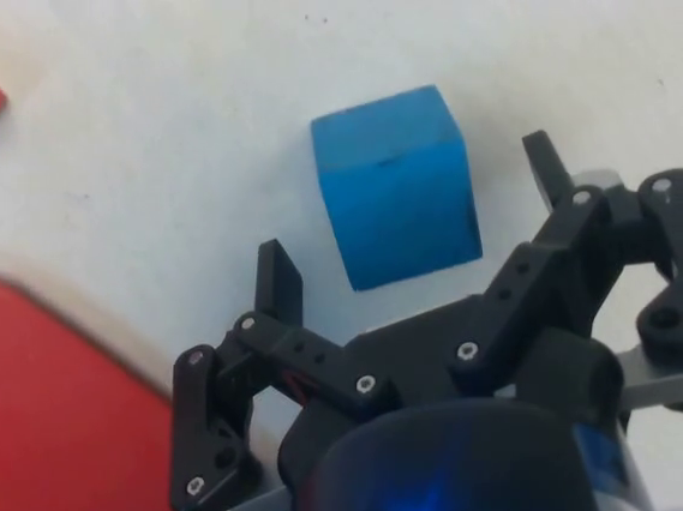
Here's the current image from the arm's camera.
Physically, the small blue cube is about seven centimetres in length.
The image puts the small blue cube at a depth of twenty-three centimetres.
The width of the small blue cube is five centimetres.
